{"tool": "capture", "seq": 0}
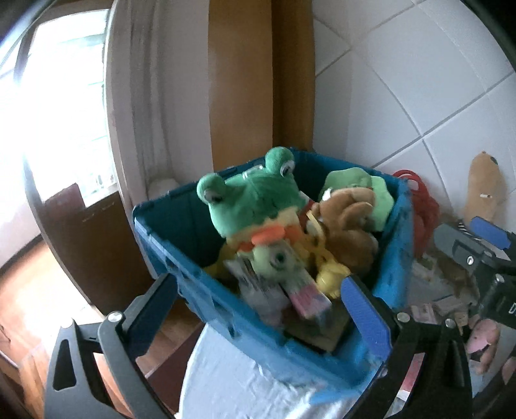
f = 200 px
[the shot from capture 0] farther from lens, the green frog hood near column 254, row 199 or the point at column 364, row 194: point at column 364, row 194
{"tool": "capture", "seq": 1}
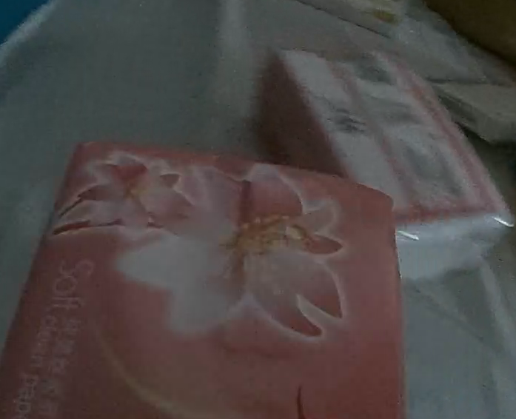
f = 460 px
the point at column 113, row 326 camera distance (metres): 0.083
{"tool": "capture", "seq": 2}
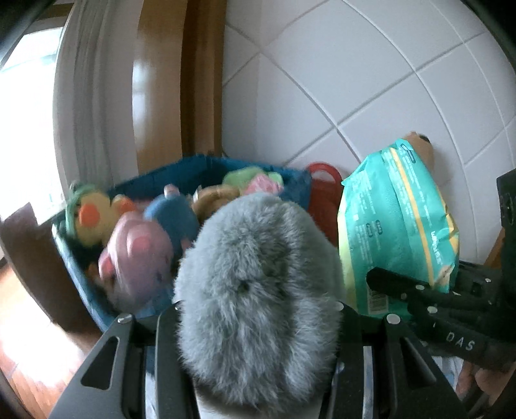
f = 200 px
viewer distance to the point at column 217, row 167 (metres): 0.677
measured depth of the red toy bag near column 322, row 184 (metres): 0.632
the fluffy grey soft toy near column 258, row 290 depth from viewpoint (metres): 0.070
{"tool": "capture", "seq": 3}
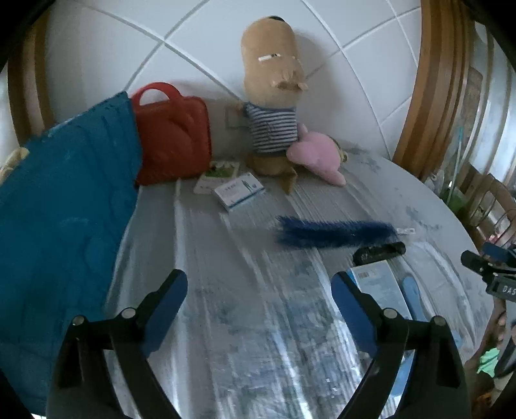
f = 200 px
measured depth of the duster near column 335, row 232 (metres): 0.409
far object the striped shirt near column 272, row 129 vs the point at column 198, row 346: striped shirt near column 272, row 129
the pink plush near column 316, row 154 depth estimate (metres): 0.516
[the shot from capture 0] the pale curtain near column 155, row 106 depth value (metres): 0.991
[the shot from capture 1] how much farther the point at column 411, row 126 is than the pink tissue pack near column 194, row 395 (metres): 0.128
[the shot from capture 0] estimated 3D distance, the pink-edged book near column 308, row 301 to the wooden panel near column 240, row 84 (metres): 0.717
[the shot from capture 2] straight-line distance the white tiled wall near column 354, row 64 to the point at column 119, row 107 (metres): 1.265
